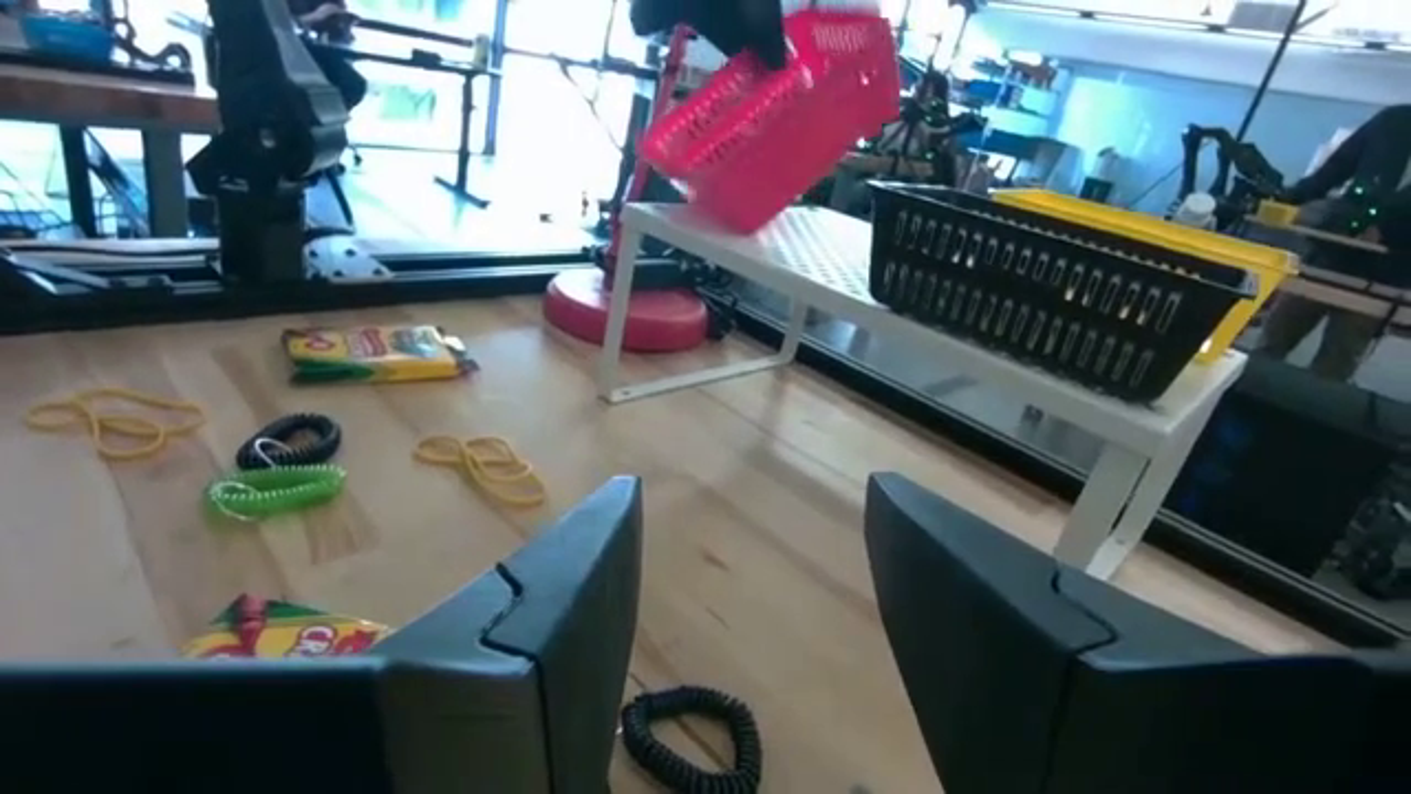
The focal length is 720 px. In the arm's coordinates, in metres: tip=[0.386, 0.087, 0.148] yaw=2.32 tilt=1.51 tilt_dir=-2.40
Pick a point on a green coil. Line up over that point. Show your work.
Green coil: pixel (256, 495)
Spot straight below the gripper: below the picture
Gap right in the picture ≈ -0.199 m
Gap up in the picture ≈ 0.189 m
Picture right, in the arm's axes = (cos(yaw), sin(yaw)) = (cos(2.32), sin(2.32)) = (-0.681, 0.732)
Picture up, in the arm's axes = (-sin(yaw), cos(yaw)) = (-0.732, -0.681)
Move = gap right × picture right + gap up × picture up = -0.199 × (-0.681, 0.732) + 0.189 × (-0.732, -0.681) = (-0.003, -0.274) m
Goal = tip + move = (0.386, 0.087) + (-0.003, -0.274) = (0.383, -0.187) m
Length of the move = √((-0.003)² + (-0.274)²) = 0.274 m
Lined up already (within 0.02 m)? 0.274 ≥ 0.02, so no
